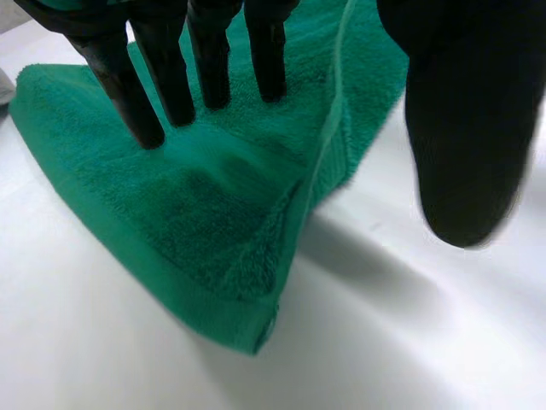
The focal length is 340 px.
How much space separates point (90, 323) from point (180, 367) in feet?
0.196

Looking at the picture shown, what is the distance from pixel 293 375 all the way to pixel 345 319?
37 mm

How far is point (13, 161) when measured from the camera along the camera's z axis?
28.1 cm

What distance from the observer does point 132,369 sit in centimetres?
16.8

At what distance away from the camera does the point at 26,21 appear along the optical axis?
0.614 m

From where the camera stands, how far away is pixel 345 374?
152 mm

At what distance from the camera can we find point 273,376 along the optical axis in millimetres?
156

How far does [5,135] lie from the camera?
310mm

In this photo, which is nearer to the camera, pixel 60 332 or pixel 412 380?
pixel 412 380

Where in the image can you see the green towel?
(214, 206)

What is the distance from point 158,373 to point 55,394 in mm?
52

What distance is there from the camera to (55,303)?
7.67 inches

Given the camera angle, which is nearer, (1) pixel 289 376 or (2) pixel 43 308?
(1) pixel 289 376

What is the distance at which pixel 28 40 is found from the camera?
1.716 feet

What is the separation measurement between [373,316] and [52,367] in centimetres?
16.8

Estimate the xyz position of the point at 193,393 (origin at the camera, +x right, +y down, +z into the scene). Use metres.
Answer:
(-0.039, 0.089, 0.160)

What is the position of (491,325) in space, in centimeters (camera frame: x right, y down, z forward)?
(10.3, 5.5, 15.7)
